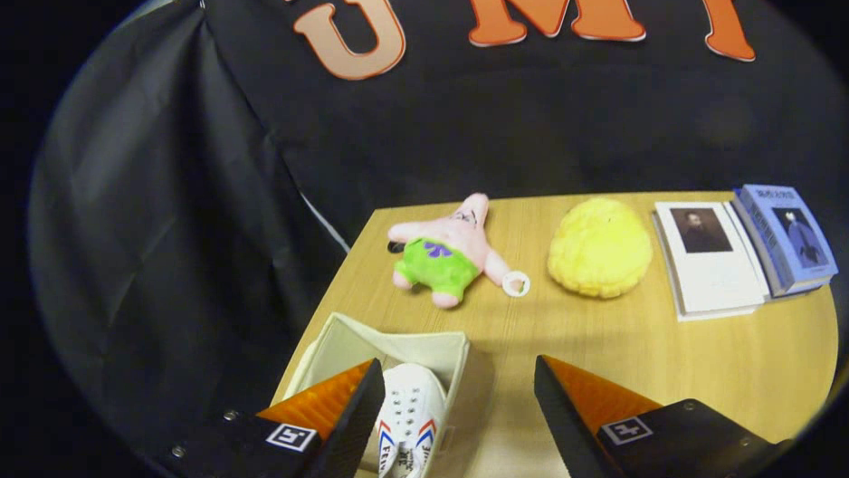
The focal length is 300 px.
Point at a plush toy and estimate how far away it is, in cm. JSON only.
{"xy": [446, 254], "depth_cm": 55.2}
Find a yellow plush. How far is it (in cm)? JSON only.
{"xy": [599, 247], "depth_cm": 46.1}
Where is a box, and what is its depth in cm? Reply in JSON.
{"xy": [346, 345], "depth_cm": 41.8}
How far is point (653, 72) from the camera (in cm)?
42.9
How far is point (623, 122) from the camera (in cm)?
56.3
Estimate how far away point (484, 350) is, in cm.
49.3
